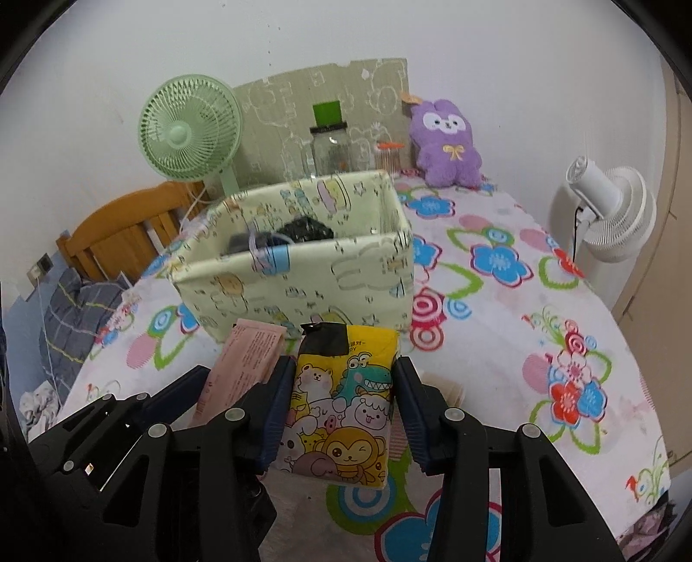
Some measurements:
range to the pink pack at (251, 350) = 6 in
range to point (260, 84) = 18 in
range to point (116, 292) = 28 in
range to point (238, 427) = 3 in
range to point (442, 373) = 8 in
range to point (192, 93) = 11 in
